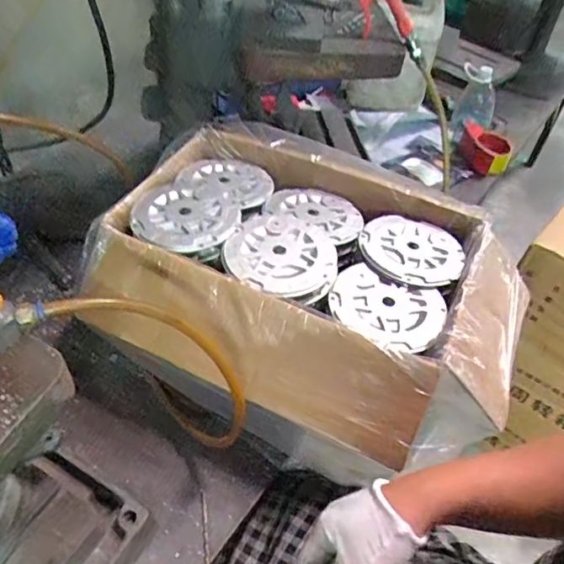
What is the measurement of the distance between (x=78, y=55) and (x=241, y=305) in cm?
93.6

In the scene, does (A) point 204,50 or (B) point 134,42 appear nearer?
(A) point 204,50

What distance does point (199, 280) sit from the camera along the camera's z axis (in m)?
0.61

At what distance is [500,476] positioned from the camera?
423 mm

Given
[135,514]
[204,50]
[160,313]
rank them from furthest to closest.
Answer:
[204,50], [135,514], [160,313]

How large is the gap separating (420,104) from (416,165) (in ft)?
0.50

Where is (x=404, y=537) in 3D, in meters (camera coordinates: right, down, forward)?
(0.098, 0.205, 0.411)

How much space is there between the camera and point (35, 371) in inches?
14.87

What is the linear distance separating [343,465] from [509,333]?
26.4 cm

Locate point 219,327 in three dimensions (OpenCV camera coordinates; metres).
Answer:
(-0.072, 0.052, 0.590)

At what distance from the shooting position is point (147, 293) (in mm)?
623

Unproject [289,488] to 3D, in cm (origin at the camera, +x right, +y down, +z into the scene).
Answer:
(0.9, 26.8, 66.4)

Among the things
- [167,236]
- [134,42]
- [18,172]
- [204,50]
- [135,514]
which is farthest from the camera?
[134,42]

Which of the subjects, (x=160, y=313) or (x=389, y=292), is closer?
(x=160, y=313)

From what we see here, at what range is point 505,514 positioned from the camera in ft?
1.36

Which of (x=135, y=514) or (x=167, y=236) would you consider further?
(x=167, y=236)

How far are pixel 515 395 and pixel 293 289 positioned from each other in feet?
2.72

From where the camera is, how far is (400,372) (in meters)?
0.53

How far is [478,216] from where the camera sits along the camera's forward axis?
2.209 feet

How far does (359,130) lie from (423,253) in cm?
56.8

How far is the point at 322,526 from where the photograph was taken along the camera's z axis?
44.2cm

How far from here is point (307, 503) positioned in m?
0.64

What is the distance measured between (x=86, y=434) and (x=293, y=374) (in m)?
0.29
